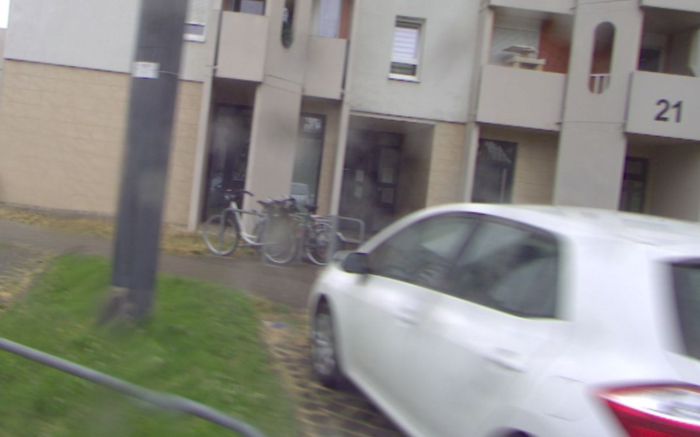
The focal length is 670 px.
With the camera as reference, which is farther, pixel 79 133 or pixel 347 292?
pixel 79 133

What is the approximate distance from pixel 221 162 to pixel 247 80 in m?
2.75

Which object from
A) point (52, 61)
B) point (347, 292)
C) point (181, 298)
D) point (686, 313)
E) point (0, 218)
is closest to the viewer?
point (686, 313)

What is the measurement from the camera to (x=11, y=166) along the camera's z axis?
1378cm

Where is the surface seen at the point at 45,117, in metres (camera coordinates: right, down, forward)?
(-6.66, -2.14, 13.87)

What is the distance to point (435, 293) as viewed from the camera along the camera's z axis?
12.3 ft

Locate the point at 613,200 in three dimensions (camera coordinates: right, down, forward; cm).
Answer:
(565, -40, 1600)

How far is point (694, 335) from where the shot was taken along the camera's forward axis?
249 cm

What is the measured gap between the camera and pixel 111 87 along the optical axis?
14.1 metres

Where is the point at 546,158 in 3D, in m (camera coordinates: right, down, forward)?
(4.69, -1.44, 17.58)

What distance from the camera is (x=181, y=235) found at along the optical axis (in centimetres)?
1284

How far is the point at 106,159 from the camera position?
14130 millimetres

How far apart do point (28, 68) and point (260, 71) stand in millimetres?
5192

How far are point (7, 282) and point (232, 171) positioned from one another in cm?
895

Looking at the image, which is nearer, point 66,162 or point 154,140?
point 154,140

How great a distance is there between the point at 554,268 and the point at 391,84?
14.2 meters

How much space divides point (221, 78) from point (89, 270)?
6.91m

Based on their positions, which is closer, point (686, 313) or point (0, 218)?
point (686, 313)

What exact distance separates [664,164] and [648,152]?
435mm

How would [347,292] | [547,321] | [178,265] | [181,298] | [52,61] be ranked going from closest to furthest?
[547,321], [347,292], [181,298], [178,265], [52,61]

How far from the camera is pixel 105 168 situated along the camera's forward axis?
14.1 m

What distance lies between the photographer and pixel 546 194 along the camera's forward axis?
57.9 ft

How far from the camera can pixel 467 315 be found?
11.3 feet
